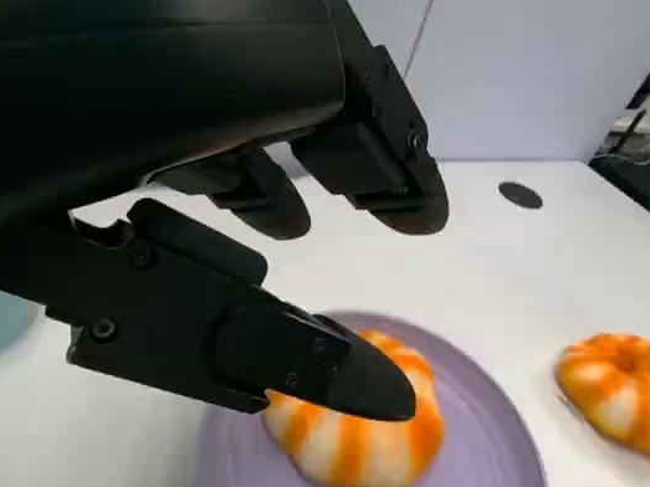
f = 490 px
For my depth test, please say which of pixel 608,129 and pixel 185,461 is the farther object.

pixel 608,129

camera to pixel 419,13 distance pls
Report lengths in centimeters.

47.6 cm

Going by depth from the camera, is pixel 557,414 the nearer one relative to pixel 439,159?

yes

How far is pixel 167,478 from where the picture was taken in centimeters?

26.7 cm

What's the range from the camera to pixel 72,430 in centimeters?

27.7 cm

